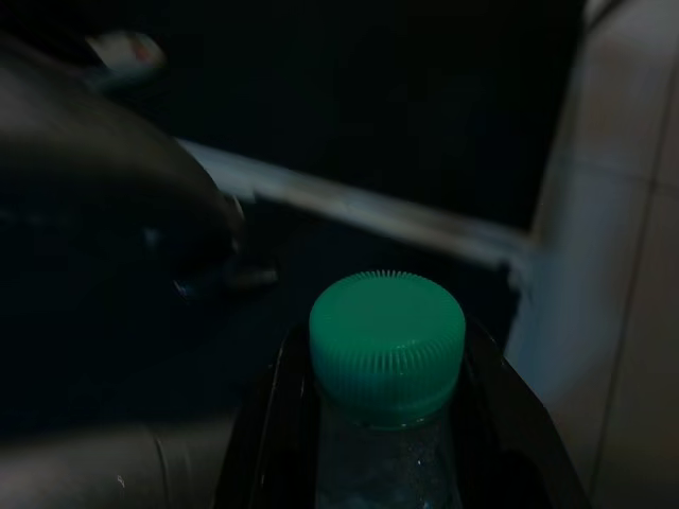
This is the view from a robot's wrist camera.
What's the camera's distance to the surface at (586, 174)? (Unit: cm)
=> About 81.1 cm.
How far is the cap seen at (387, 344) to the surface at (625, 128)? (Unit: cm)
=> About 97.0 cm.
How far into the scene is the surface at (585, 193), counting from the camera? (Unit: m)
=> About 0.800 m.
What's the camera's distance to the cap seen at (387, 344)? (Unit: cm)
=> About 6.8 cm.
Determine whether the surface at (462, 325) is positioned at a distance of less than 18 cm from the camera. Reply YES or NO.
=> YES.
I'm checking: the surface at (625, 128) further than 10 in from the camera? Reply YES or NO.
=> YES.
